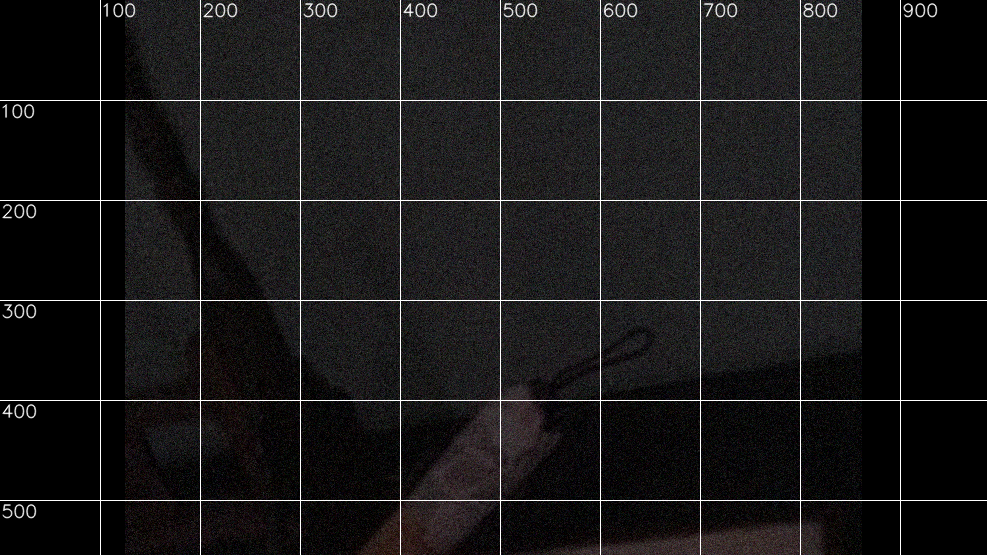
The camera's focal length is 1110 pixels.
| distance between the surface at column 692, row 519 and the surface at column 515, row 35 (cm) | 17.2 |
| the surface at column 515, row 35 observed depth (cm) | 38.4 |
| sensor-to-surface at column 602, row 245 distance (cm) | 41.9 |
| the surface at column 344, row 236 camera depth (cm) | 43.5 |
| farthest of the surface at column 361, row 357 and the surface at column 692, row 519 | surface at column 361, row 357 |
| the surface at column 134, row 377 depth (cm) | 49.0 |
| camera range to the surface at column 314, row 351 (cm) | 46.6 |
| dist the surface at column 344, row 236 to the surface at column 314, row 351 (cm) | 6.0 |
